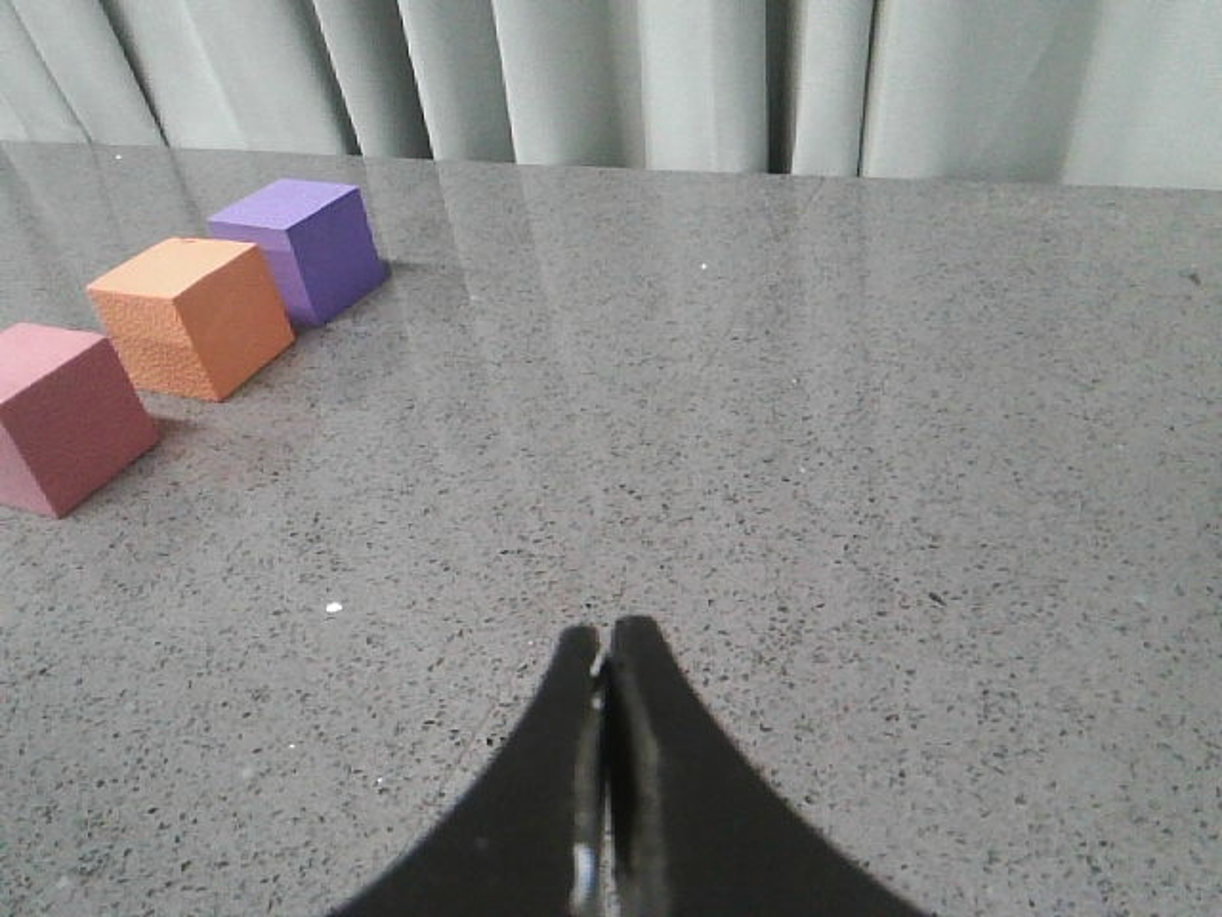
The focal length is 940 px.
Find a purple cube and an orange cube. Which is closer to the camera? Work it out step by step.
Purple cube: pixel (312, 234), depth ~ 51.0 cm
Orange cube: pixel (193, 310), depth ~ 45.4 cm
Depths: 45.4 < 51.0
Closer to the camera: orange cube
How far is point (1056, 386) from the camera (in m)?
0.40
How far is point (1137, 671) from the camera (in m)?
0.28
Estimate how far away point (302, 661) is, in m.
0.33
